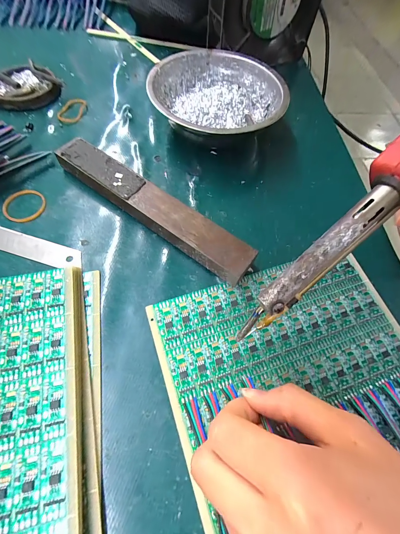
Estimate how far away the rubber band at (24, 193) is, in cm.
20.8
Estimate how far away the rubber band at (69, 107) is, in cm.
26.8
